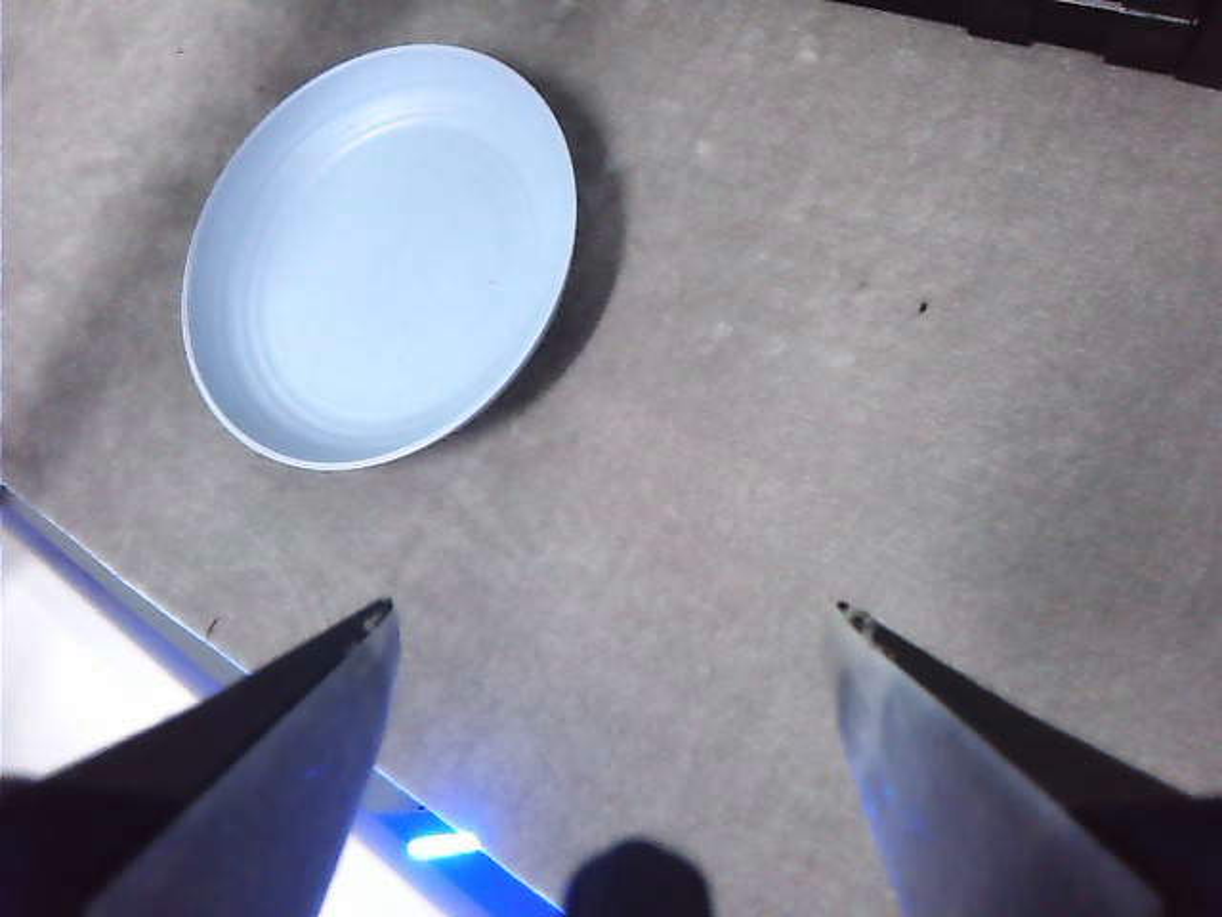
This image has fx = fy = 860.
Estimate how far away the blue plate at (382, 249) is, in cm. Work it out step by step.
Actual span ≈ 19.8 cm
Edge pixels: (228, 429), (532, 86)
Span in the image = √((532 − 228)² + (429 − 86)²) = 458 px
Depth = focal length × actual span / span in the image = 860 × 19.8 / 458 = 37.2 cm
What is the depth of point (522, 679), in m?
0.334
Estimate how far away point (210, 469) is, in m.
0.409
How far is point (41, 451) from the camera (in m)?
0.447
